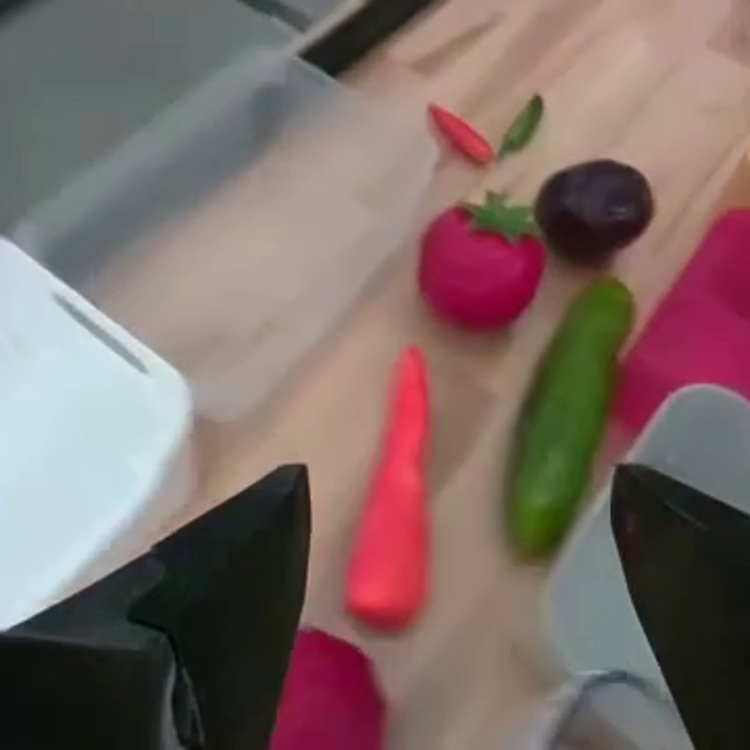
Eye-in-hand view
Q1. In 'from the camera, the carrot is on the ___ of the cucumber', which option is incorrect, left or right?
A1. Right.

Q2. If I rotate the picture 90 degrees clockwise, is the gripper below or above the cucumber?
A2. Above.

